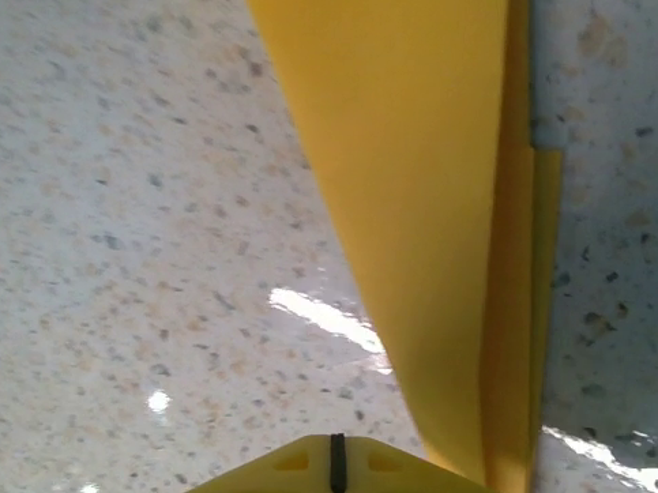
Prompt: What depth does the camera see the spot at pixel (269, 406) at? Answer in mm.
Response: Around 132 millimeters.

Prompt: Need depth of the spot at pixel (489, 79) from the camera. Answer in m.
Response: Around 0.086 meters.

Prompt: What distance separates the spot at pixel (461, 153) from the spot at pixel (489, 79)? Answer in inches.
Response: Around 0.5 inches.

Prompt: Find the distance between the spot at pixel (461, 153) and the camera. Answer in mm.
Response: Around 91 millimeters.

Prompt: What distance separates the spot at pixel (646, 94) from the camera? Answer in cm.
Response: Around 7.7 centimeters.

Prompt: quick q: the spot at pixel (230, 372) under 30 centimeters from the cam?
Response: Yes.

